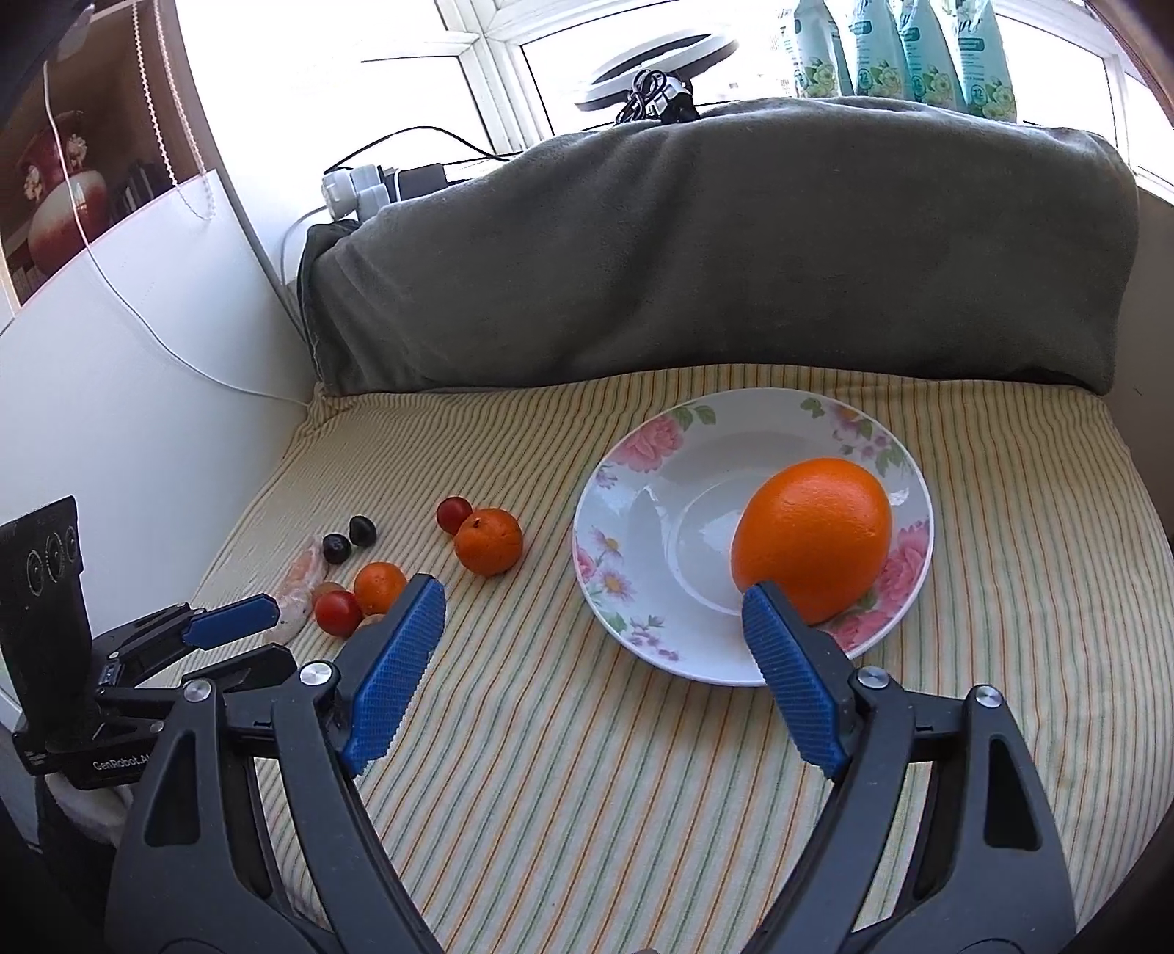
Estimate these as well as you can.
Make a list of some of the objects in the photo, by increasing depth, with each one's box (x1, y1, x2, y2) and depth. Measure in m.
- large orange fruit: [731, 458, 892, 624]; 0.147 m
- gray blanket: [299, 98, 1137, 395]; 0.208 m
- large orange fruit: [353, 561, 406, 616]; 0.241 m
- white floral plate: [572, 388, 934, 686]; 0.241 m
- red cherry tomato: [314, 589, 363, 638]; 0.241 m
- large orange fruit: [453, 508, 523, 577]; 0.244 m
- red cherry tomato: [436, 496, 473, 536]; 0.287 m

